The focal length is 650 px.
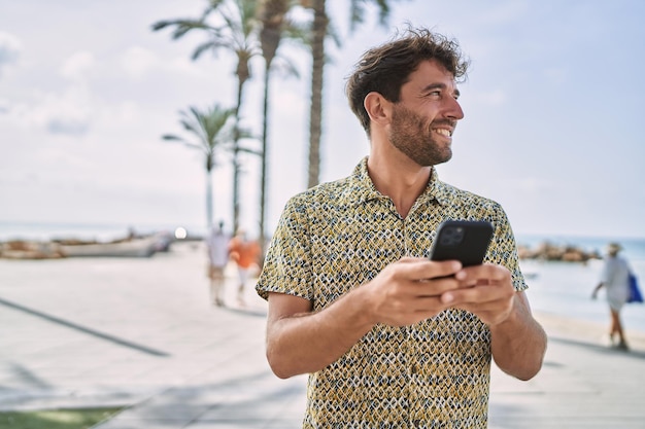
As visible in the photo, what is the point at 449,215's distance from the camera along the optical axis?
6.63 ft

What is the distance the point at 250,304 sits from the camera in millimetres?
14469

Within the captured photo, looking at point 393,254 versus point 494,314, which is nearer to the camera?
point 494,314

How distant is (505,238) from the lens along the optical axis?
198cm

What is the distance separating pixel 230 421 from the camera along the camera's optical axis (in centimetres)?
561

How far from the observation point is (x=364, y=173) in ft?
6.94

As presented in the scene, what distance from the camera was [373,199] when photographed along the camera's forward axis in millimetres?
2018

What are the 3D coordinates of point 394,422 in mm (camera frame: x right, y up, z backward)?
(205, -596, -1854)

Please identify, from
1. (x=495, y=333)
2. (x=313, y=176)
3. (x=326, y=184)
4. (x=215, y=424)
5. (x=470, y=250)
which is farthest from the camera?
(x=313, y=176)

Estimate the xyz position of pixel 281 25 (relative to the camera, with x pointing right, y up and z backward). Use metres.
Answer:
(-1.25, 5.81, -19.84)

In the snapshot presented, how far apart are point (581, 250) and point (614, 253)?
5053 cm

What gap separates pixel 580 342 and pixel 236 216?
1687 cm

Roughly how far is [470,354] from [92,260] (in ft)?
91.8

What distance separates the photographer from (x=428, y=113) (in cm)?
196

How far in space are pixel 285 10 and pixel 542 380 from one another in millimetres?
14682

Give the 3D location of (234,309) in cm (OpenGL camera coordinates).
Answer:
(-182, -196, -1338)

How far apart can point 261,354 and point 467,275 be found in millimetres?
7550

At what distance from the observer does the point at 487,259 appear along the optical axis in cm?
191

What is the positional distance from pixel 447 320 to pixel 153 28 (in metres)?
23.4

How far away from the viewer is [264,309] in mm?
13656

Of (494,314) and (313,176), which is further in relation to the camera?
(313,176)

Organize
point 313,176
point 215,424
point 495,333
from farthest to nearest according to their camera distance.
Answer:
point 313,176
point 215,424
point 495,333

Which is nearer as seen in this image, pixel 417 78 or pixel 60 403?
pixel 417 78
